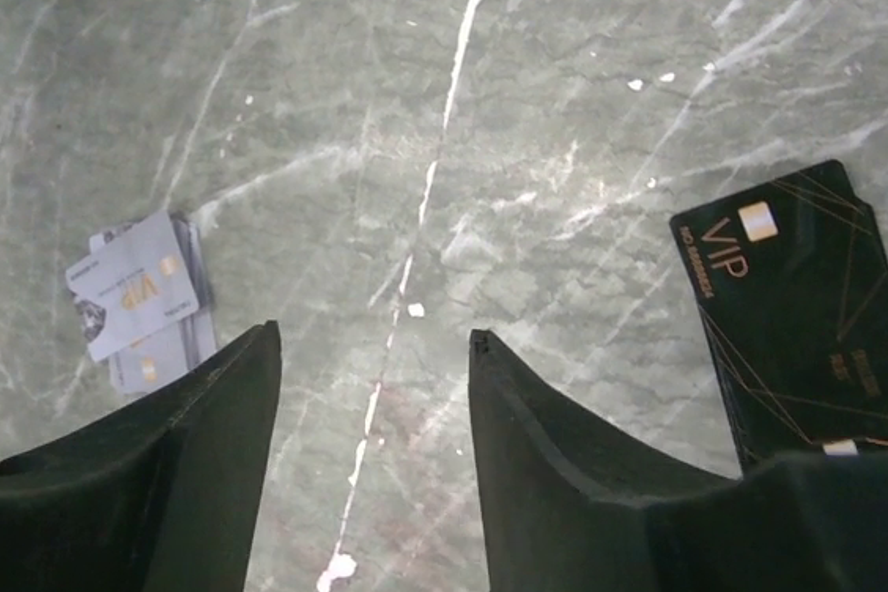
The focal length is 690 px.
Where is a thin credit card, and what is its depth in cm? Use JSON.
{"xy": [813, 347], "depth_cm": 21.7}
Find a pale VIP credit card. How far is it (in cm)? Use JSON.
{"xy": [131, 284], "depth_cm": 35.1}
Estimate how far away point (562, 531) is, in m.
0.06
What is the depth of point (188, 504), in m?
0.09
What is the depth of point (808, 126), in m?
0.22
